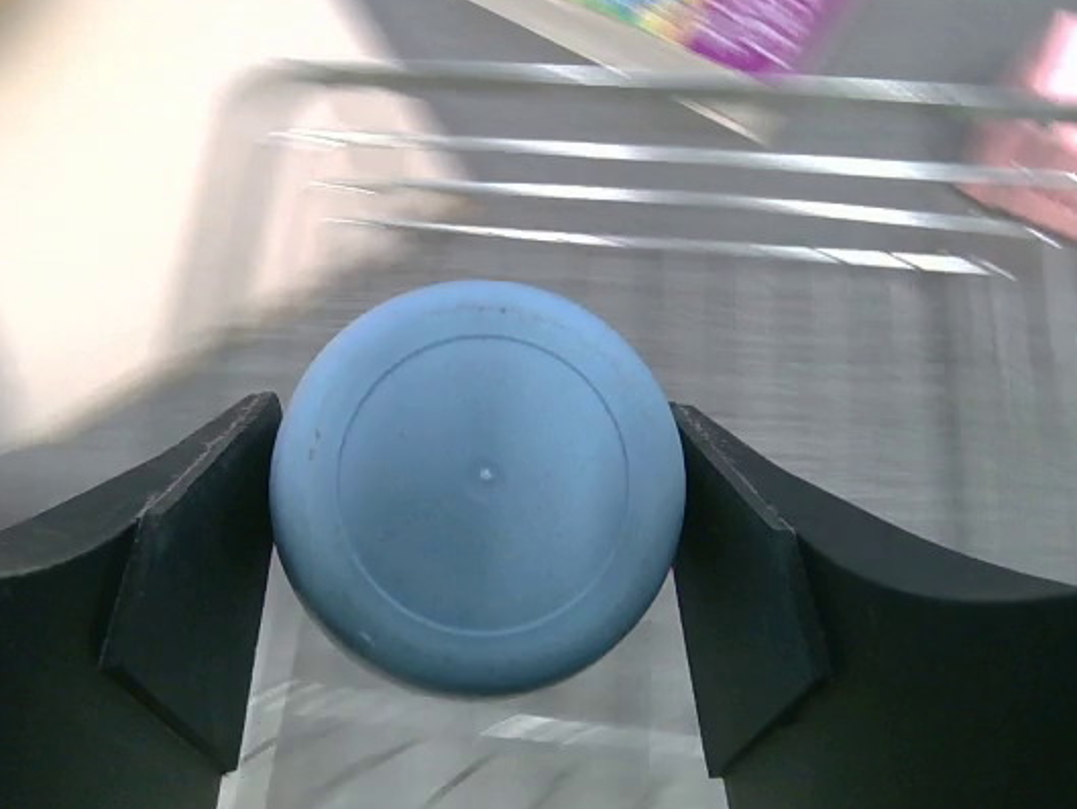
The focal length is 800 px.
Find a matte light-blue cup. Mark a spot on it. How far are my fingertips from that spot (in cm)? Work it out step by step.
Where the fingertips would meet: at (476, 425), depth ≈ 14.9 cm
Matte light-blue cup: at (477, 461), depth ≈ 9.8 cm
Forward = object depth - fingertip depth = 9.8 - 14.9 = -5.1 cm
Right of the fingertips ≈ 0.1 cm
Down from the fingertips ≈ -0.2 cm
Distance = √(forward² + right² + down²) = √((-5.1)² + 0.1² + (-0.2)²) = 5.1 cm
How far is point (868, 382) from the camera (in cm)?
34.6
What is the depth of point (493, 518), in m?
0.098
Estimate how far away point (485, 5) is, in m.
0.435
